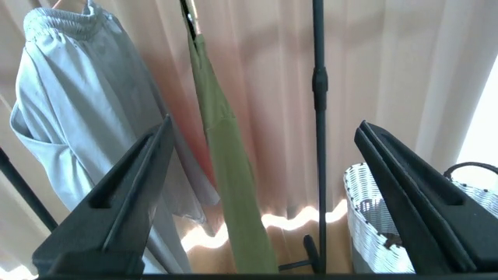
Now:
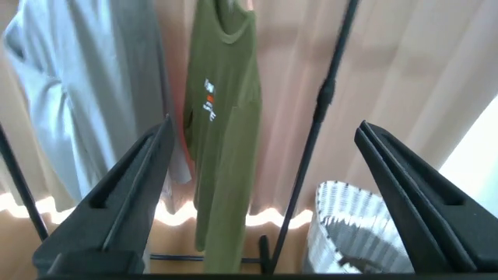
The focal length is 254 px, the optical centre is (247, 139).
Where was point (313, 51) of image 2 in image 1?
[300, 43]
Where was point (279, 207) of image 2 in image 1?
[314, 203]
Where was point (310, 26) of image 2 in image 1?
[289, 19]
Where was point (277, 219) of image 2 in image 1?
[316, 216]
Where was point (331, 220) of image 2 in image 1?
[368, 204]
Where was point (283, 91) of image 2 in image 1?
[283, 89]
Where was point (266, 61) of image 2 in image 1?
[257, 66]
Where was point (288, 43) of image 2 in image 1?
[272, 43]
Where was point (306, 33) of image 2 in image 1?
[288, 27]
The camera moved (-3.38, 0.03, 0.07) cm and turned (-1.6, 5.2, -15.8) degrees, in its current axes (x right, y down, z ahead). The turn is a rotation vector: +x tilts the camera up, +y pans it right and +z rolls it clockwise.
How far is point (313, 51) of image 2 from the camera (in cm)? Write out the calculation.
Same point in image 1: (300, 43)
Lens distortion: small
Corrected for the turn = (300, 43) rotated by (1.6, -5.2, 15.8) degrees = (302, 52)
Parallax in x = 302 - 313 = -11 px
Pixels from centre = 302 - 247 = 55 px
Depth = (focal length * move right - pixels from centre * move ahead) / parallax = (254 * (-3.38) - 55 * 0.07) / (-11) = (-858.52 - 3.85) / (-11) = -862.37 / (-11) = 78.4 cm
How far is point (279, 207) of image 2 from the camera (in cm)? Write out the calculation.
Same point in image 1: (314, 203)
Lens distortion: small
Corrected for the turn = (314, 203) rotated by (1.6, -5.2, 15.8) degrees = (271, 207)
Parallax in x = 271 - 279 = -8 px, too small to triangulate
Estimated depth ~ 124.8 cm
